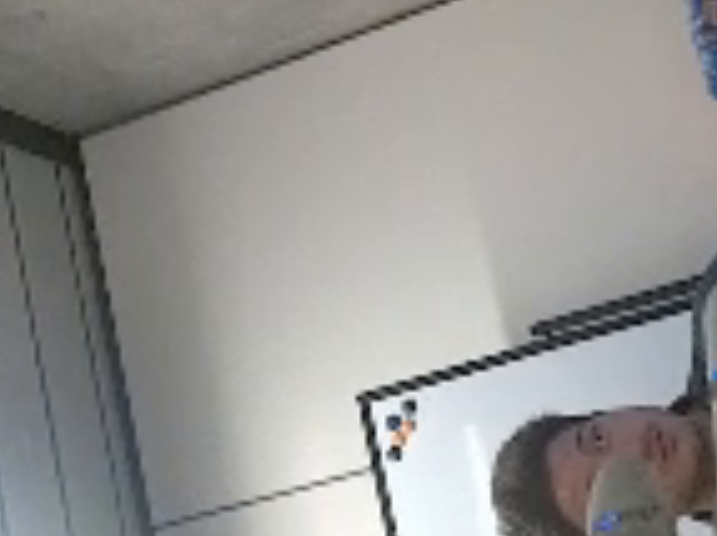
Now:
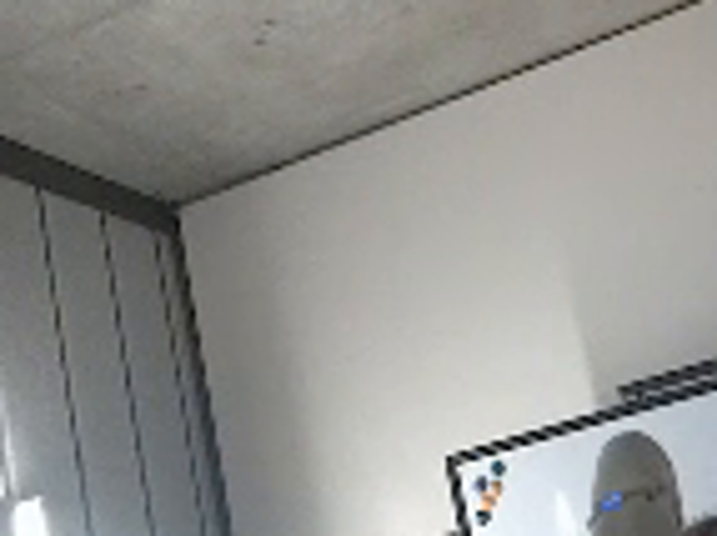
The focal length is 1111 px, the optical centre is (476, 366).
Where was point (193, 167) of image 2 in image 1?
[96, 98]
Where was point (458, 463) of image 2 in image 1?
[369, 401]
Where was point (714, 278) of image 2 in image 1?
[623, 217]
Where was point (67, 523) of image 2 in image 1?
out of view
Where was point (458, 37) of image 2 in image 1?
out of view
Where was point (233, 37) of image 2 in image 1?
out of view
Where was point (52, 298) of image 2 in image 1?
out of view
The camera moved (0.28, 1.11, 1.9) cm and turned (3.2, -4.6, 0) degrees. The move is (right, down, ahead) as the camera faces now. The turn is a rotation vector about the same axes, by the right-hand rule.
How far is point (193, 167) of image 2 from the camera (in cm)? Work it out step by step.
Same point in image 1: (96, 98)
Lens distortion: small, but non-square pixels can throw off triangulation
Depth ≈ 254.0 cm
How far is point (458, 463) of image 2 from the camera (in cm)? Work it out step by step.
Same point in image 1: (369, 401)
Lens distortion: small, but non-square pixels can throw off triangulation
Depth ≈ 211.3 cm
